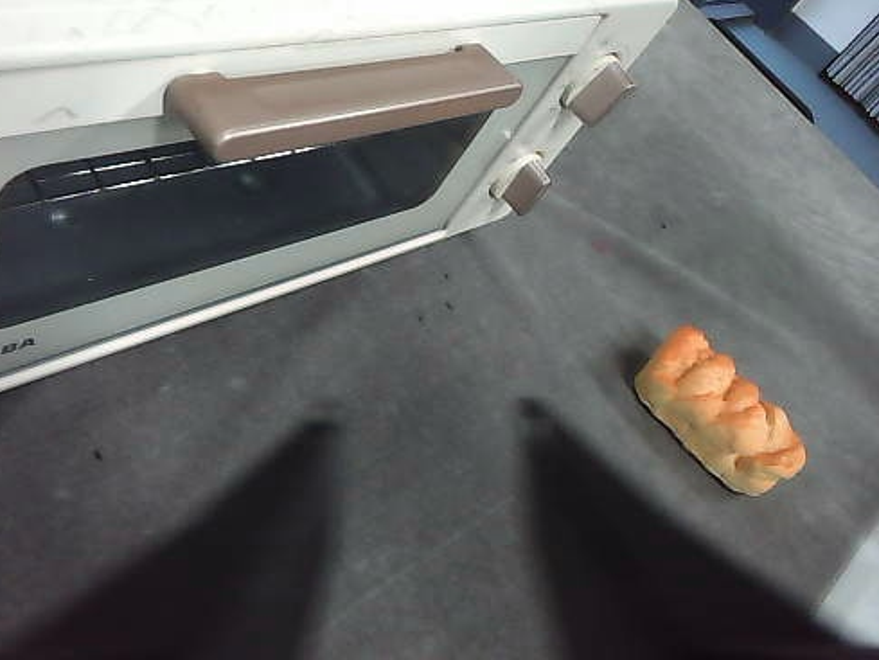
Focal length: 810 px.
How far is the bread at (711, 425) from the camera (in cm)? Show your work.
Actual size: about 5.7 cm
Edges: (687, 450), (754, 383)
Apparent size = sqrt((754 - 687)^2 + (450 - 383)^2) = 95 px
Depth = focal length * actual size / apparent size = 810 * 5.7 / 95 = 48.6 cm
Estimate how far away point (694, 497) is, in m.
0.489
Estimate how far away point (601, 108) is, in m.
0.419
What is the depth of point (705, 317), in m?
0.608
